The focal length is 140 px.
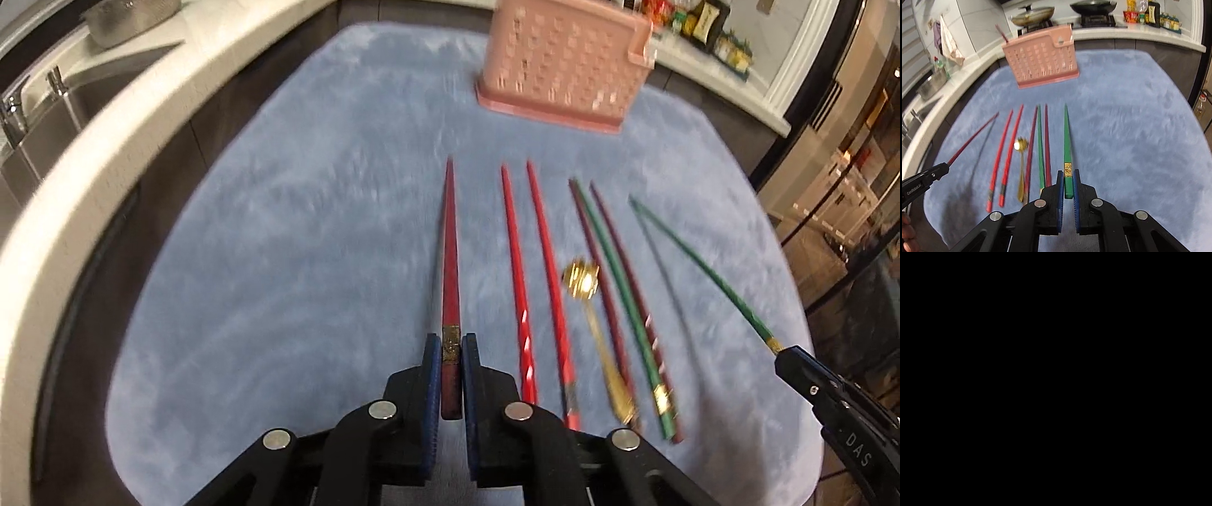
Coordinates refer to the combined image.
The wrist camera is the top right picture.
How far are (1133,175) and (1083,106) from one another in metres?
0.174

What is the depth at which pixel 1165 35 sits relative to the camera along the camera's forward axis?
1.645ft

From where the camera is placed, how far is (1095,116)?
27.2cm

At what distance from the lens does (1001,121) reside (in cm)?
33.6

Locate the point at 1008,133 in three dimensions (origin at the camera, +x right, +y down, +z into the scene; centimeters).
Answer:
(-10.4, 1.5, 29.9)

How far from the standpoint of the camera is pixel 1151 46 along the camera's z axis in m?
0.583

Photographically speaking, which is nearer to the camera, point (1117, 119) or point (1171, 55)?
point (1117, 119)

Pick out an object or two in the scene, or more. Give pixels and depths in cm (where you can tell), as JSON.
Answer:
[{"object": "green chopstick", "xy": [1067, 141]}, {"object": "pink slotted basket", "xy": [1042, 60], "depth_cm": 35.0}]

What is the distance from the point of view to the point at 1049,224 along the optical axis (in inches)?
2.27

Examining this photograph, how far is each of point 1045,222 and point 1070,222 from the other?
0.127 meters

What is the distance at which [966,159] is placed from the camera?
283 millimetres

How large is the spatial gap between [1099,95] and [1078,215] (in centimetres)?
28.7

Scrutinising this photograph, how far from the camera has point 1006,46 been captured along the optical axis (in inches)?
12.57

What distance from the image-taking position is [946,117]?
446 mm

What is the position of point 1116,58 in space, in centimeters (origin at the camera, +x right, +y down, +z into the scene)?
(20.1, -24.0, 43.2)

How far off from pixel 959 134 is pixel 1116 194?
0.426m

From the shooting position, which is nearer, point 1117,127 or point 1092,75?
point 1117,127
